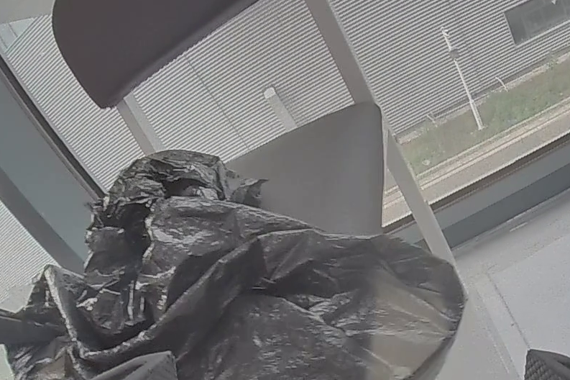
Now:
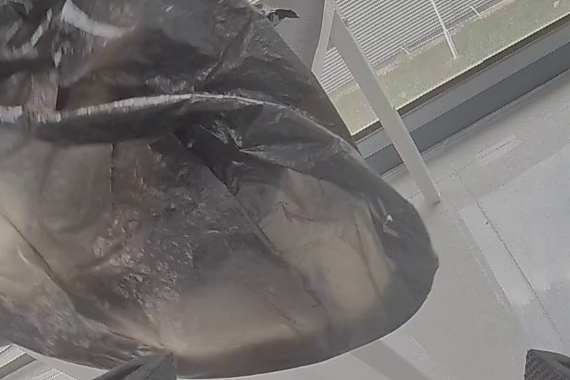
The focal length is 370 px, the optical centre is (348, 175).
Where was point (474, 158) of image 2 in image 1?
[502, 257]
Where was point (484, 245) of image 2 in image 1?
[509, 346]
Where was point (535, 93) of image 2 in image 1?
[564, 194]
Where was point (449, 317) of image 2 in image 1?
out of view
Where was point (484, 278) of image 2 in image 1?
[508, 379]
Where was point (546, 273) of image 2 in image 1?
hidden
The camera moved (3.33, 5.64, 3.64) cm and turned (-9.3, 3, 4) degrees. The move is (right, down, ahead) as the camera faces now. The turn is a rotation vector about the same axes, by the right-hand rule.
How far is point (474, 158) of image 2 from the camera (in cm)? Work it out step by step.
Same point in image 1: (502, 257)
Lens distortion: too large to triangulate
Estimated depth ≈ 66.1 cm
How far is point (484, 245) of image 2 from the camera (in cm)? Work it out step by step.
Same point in image 1: (509, 346)
Lens distortion: too large to triangulate
Estimated depth ≈ 53.3 cm
